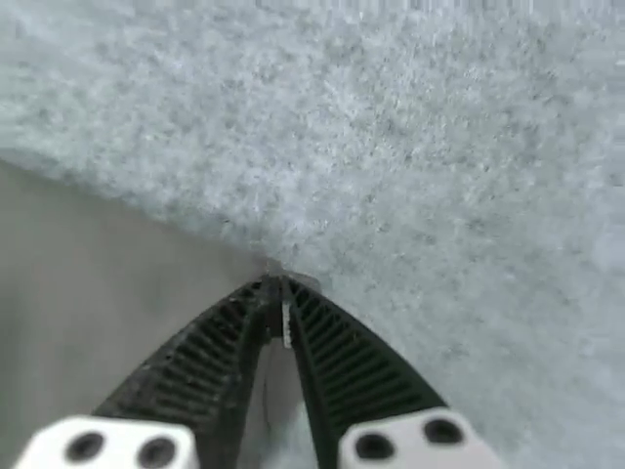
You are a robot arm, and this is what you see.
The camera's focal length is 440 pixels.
depth at the point at <29, 434>: 15.7 cm
depth at the point at <420, 291>: 18.1 cm
depth at the point at <194, 195>: 15.9 cm
depth at the point at <223, 322>: 11.1 cm
